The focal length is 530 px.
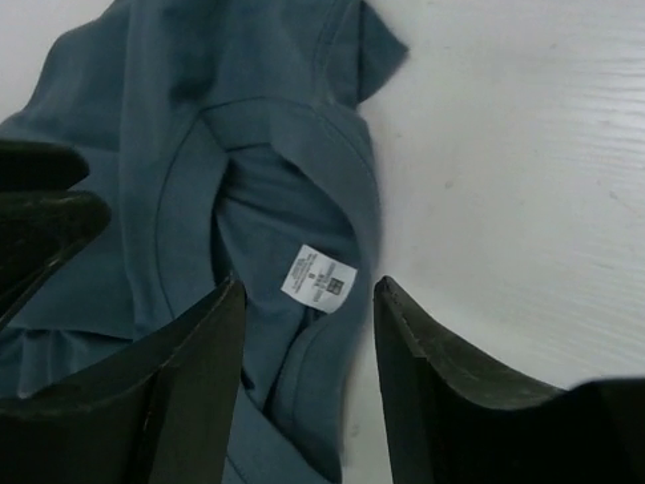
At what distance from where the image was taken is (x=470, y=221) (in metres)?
0.23

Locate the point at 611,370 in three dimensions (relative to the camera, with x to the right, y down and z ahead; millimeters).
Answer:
(112, 50, 204)

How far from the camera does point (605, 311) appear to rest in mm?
205

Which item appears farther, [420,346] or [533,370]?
[533,370]

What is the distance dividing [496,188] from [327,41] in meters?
0.10

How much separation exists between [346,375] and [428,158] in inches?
4.36

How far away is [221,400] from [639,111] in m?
0.19

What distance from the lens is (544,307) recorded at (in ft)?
0.71

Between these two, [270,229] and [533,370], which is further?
[270,229]

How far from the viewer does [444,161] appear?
239mm

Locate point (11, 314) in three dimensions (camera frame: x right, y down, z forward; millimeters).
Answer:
(-102, 24, 173)

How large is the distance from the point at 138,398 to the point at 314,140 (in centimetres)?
17.0

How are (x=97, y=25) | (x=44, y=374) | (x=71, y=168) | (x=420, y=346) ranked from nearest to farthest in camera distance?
(x=420, y=346) < (x=71, y=168) < (x=97, y=25) < (x=44, y=374)

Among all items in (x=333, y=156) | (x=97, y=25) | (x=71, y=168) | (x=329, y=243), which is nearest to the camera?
(x=71, y=168)

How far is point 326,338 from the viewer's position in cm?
24.5

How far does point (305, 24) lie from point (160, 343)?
0.601ft

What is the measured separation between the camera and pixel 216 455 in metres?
0.10

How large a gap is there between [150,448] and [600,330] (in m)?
0.19

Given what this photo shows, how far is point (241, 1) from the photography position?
252mm

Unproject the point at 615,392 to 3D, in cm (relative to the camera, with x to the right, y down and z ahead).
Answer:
(1.8, 0.9, 3.3)

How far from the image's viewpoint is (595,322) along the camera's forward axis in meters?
0.21

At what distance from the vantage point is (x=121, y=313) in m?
0.27

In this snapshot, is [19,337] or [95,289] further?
[19,337]
